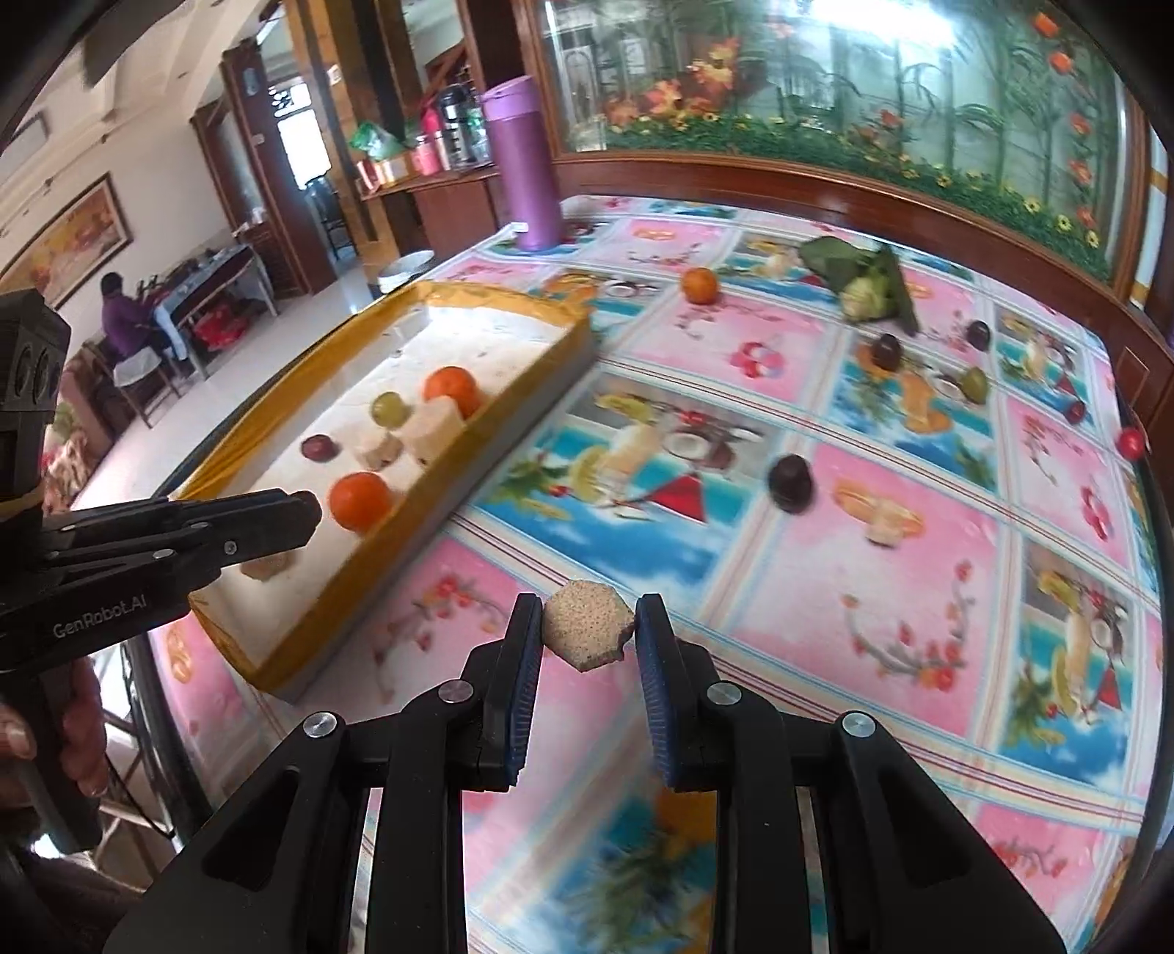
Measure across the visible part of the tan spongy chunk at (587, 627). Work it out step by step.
Real size ≈ 2.4 cm
Opposite edges: (585, 672), (591, 580)
Apparent size = √((591 − 585)² + (672 − 580)²) = 92 px
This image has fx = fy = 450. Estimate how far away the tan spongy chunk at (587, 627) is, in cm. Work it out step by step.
Depth = focal length × real size ÷ apparent size = 450 × 2.4 ÷ 92 = 11.7 cm
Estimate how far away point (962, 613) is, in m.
0.148
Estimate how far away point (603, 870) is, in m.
0.115
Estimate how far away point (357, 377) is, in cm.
33.2
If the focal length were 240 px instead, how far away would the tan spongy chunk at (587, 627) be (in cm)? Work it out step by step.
Depth = focal length × real size ÷ apparent size = 240 × 2.4 ÷ 92 = 6.3 cm
